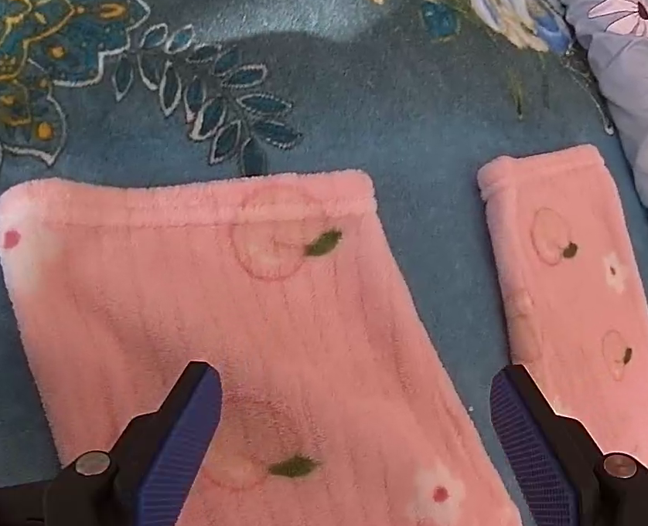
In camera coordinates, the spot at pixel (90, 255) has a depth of 0.151m.
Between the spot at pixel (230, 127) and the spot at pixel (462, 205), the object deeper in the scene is the spot at pixel (462, 205).
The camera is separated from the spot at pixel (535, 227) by 0.284m.
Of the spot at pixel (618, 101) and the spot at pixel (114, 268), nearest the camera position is the spot at pixel (114, 268).
